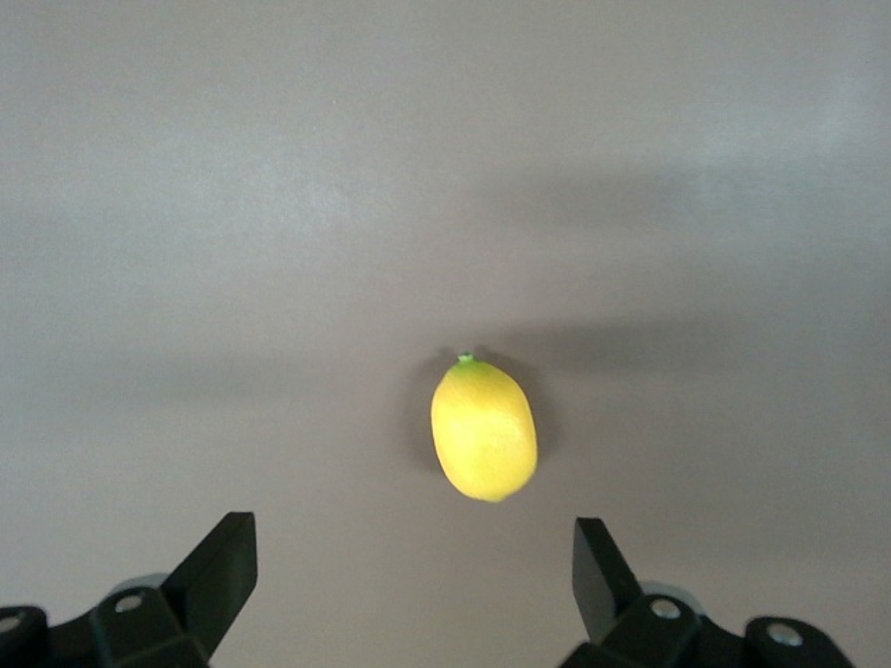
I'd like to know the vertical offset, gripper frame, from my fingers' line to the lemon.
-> Up: 0.6 cm.
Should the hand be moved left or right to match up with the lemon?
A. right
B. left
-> A.
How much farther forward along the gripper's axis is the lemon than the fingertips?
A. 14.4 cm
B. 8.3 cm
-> A.
